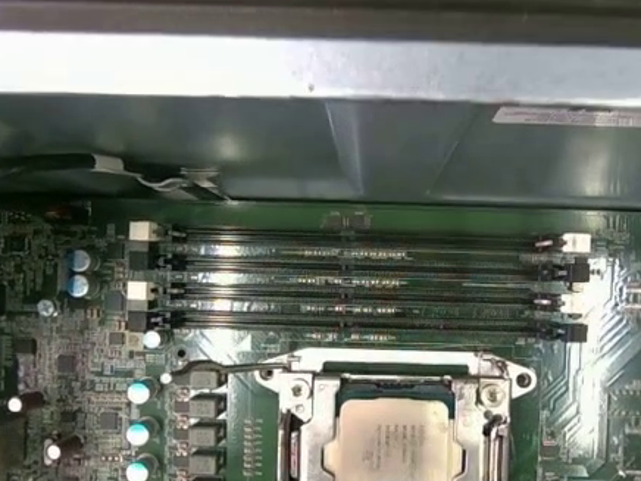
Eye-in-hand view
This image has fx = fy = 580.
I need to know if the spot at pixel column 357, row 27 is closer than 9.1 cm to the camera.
Yes
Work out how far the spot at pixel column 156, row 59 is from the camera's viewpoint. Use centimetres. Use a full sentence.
The spot at pixel column 156, row 59 lies at roughly 7.0 cm from the camera.
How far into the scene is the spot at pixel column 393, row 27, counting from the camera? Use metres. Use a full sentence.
The spot at pixel column 393, row 27 has a depth from the camera of 0.067 m.
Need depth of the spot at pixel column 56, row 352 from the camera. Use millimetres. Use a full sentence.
The spot at pixel column 56, row 352 lies at roughly 225 mm from the camera.
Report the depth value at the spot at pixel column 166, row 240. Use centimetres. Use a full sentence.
The spot at pixel column 166, row 240 has a depth from the camera of 21.3 cm.
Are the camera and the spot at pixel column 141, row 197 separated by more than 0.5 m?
No
